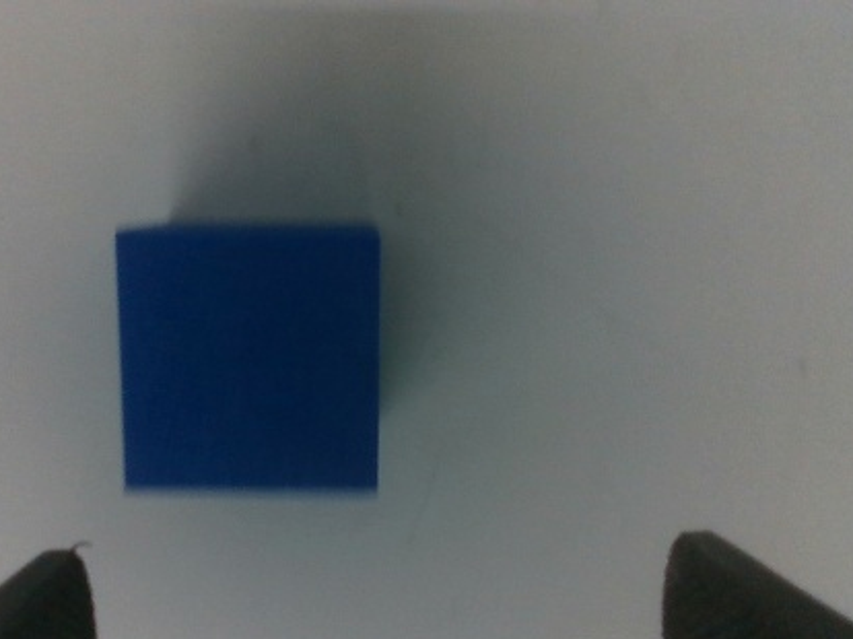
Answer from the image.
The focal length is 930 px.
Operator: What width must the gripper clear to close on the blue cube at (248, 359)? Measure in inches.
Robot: 1.9 in
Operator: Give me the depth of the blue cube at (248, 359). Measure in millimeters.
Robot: 175 mm
